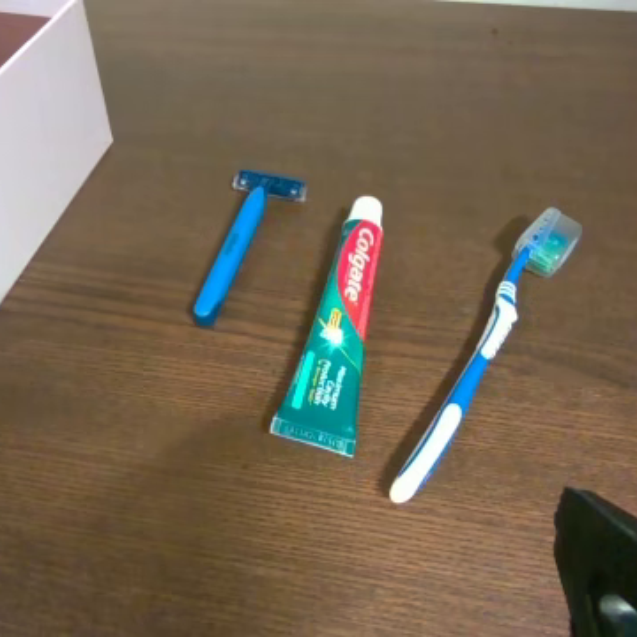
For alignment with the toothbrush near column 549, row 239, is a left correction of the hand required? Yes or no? no
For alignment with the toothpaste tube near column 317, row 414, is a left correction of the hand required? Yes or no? no
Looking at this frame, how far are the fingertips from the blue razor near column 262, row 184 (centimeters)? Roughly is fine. 27cm
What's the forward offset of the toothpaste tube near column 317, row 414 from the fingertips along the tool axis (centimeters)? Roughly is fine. 13cm
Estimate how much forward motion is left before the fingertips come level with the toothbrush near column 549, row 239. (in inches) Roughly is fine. 8in
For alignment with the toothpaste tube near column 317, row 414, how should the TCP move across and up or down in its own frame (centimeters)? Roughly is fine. right by 3cm / down by 6cm
